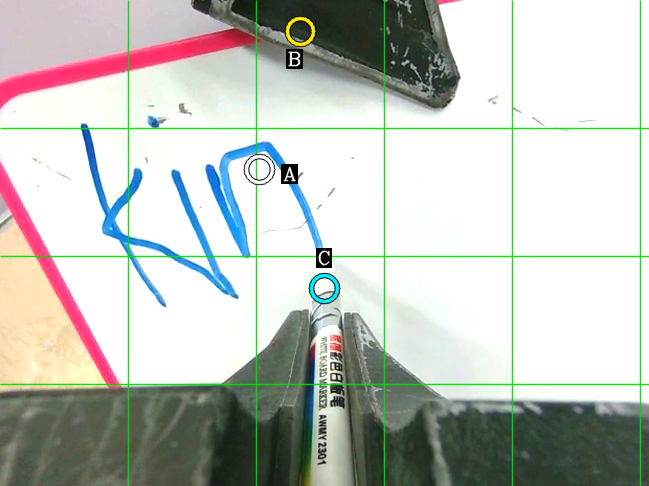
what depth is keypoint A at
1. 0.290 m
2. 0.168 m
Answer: 2. 0.168 m
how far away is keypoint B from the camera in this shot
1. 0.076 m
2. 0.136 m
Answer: 2. 0.136 m
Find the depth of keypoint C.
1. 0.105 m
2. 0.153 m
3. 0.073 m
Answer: 2. 0.153 m
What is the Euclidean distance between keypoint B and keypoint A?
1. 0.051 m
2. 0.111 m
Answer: 1. 0.051 m
